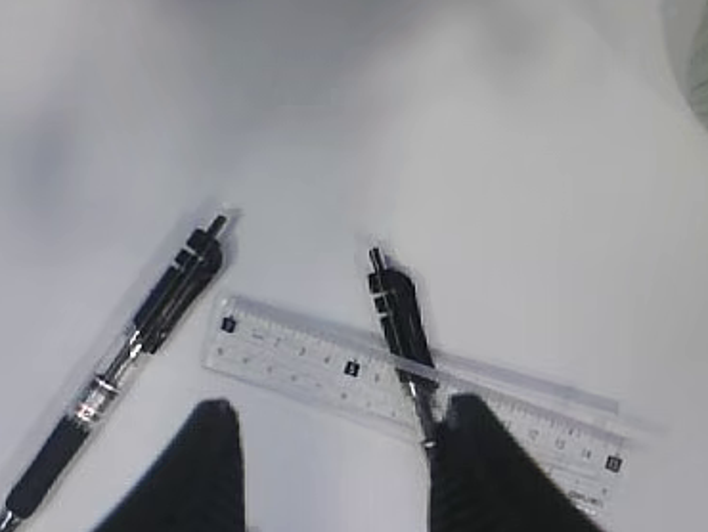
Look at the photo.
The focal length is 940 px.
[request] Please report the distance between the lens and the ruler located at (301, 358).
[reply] 35.8 cm.
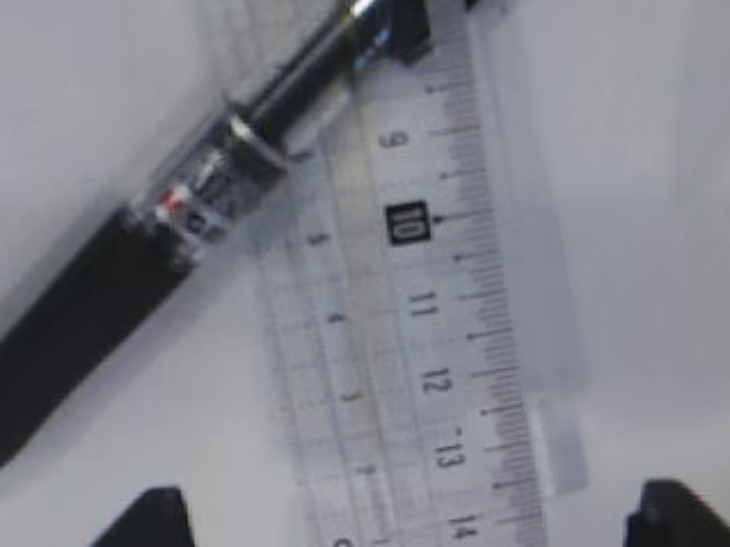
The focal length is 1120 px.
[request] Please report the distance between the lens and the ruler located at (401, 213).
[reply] 14.1 cm.
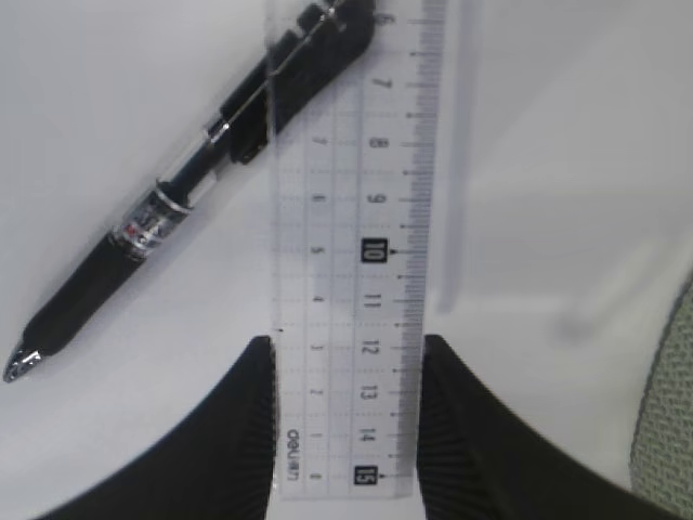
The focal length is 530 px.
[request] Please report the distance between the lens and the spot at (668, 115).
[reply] 14.7 cm.
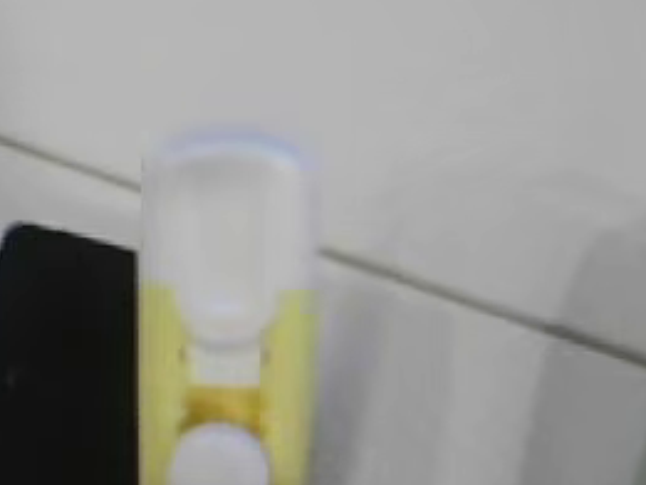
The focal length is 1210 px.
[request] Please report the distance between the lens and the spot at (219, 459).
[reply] 10.2 cm.
